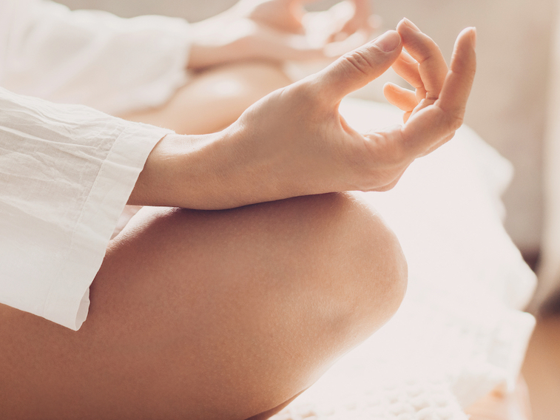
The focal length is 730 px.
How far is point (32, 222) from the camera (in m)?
0.44
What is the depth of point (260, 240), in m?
0.45
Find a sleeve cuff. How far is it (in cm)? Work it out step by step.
Position in the image: (98, 223)
Edge pixels: (55, 322), (143, 124)
Size in pixels = sqrt((143 - 55)^2 + (322 - 124)^2) = 217 px
Real size ≈ 13.0 cm
Distance from the camera = focal length * real size / size in pixels = 730 * 13.0 / 217 = 43.7 cm
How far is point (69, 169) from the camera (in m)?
0.44
